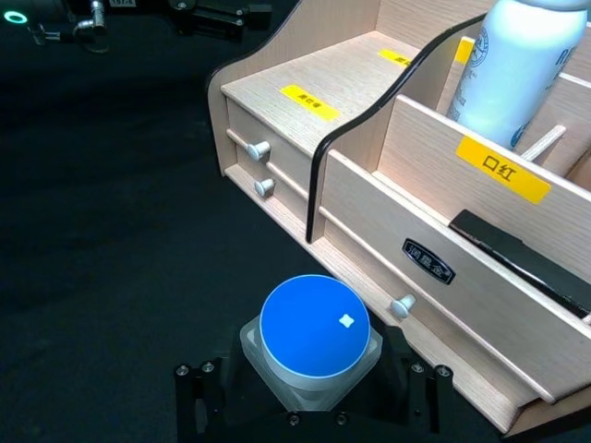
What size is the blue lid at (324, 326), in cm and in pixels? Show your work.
Real size ≈ 5.3 cm
Edge pixels: (259, 326), (369, 326)
Apparent size = 369 - 259 = 110 px
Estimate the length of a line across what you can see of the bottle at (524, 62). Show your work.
Real size ≈ 4.2 cm
Edge pixels: (478, 37), (555, 79)
Apparent size = sqrt((555 - 478)^2 + (79 - 37)^2) = 88 px
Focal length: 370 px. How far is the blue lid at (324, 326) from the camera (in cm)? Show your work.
Depth = focal length * real size / apparent size = 370 * 5.3 / 110 = 17.8 cm
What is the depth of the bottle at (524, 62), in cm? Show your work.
Depth = focal length * real size / apparent size = 370 * 4.2 / 88 = 17.7 cm
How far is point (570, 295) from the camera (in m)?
0.177
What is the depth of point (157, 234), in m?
0.280
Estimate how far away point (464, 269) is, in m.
0.169
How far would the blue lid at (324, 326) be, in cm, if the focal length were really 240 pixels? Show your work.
Depth = focal length * real size / apparent size = 240 * 5.3 / 110 = 11.6 cm
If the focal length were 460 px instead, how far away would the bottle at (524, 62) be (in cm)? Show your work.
Depth = focal length * real size / apparent size = 460 * 4.2 / 88 = 22.0 cm
